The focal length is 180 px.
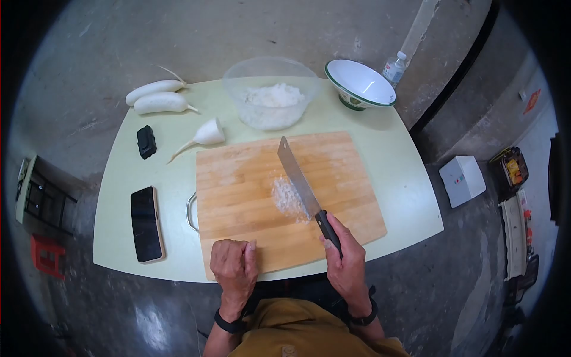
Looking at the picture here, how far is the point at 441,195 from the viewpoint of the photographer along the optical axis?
52.38 inches

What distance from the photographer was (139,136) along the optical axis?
382mm

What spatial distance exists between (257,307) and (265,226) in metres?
0.24

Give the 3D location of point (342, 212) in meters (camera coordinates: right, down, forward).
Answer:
(0.119, 0.068, 0.355)

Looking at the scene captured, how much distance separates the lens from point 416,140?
1.68 meters

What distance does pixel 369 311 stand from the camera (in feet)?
0.73

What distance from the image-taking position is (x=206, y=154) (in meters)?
0.38

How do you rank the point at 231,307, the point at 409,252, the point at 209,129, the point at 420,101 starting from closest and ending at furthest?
1. the point at 231,307
2. the point at 209,129
3. the point at 420,101
4. the point at 409,252

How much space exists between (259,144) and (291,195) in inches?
5.38

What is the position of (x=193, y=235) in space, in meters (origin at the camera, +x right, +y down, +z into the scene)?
(-0.180, 0.111, 0.320)

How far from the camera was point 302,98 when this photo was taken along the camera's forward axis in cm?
45.7

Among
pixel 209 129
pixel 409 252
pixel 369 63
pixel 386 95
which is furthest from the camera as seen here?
pixel 409 252

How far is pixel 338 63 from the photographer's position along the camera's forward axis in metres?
0.51

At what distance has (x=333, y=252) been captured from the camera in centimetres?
24.9

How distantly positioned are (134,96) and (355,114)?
744 millimetres

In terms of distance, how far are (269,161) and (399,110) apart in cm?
69.8

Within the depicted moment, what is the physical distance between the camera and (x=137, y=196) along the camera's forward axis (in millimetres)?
323

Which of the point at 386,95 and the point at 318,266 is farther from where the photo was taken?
the point at 386,95

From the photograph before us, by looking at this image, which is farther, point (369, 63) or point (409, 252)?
point (409, 252)

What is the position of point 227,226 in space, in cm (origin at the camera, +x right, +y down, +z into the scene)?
(-10.5, 8.8, 32.3)

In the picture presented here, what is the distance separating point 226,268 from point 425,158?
215.1 centimetres

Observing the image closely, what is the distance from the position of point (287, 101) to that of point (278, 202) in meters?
0.26

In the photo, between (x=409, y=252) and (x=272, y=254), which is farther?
(x=409, y=252)
